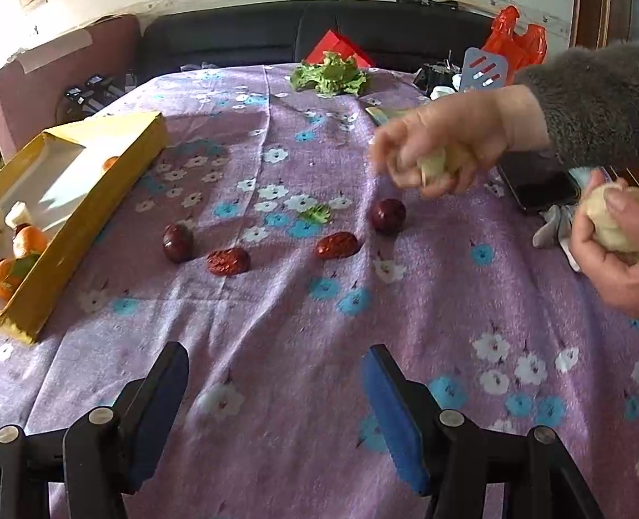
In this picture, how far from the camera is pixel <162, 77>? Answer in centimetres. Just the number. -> 61.5
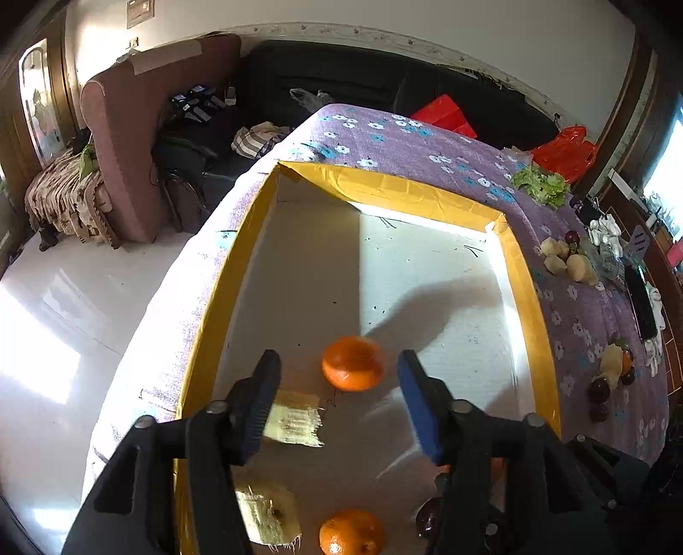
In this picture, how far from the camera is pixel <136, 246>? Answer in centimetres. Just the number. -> 104.9
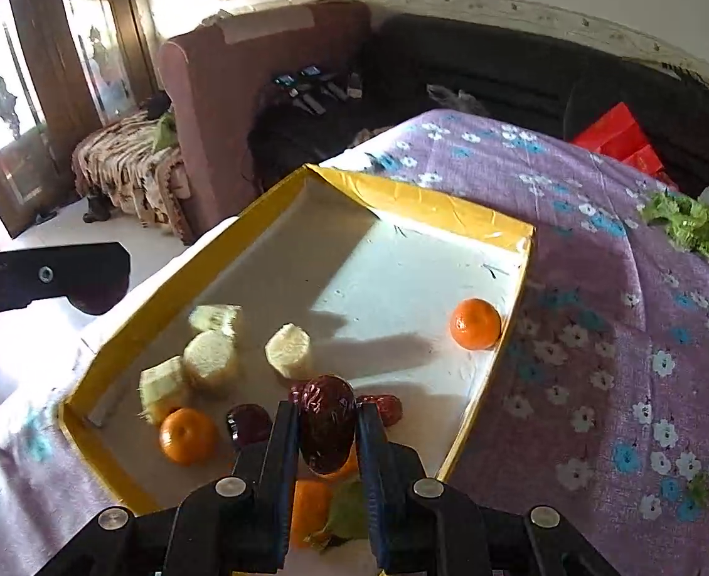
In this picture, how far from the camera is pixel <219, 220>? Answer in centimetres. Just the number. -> 138.9
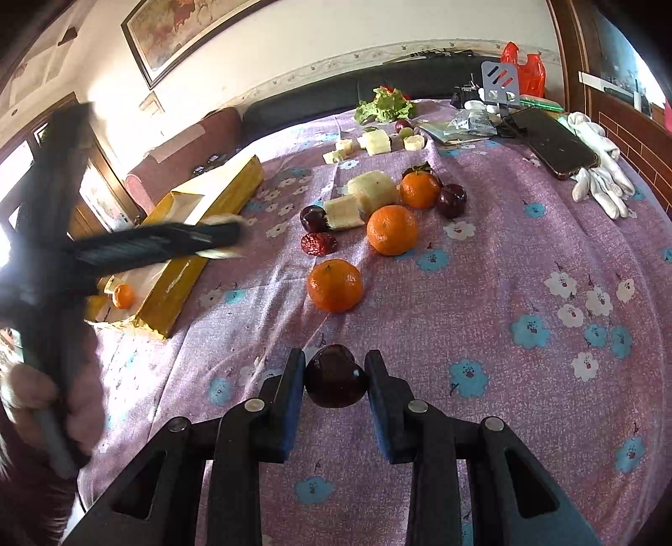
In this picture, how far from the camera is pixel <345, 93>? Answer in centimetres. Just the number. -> 110.6
